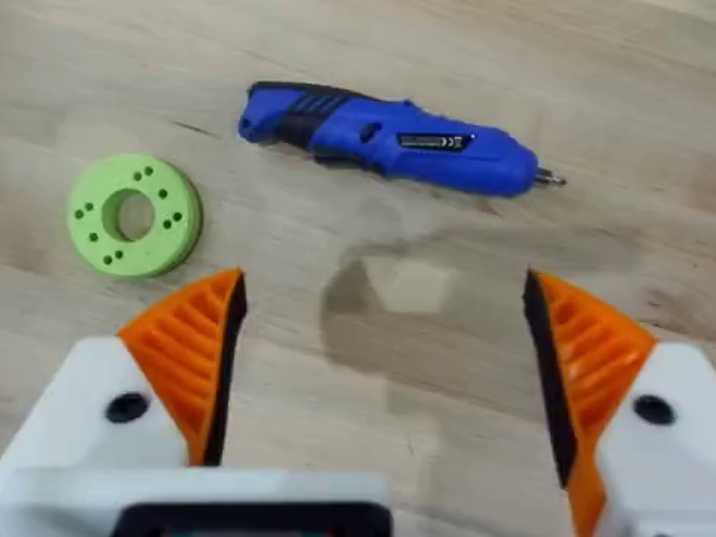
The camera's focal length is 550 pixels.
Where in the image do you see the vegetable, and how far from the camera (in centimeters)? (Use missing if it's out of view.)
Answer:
missing
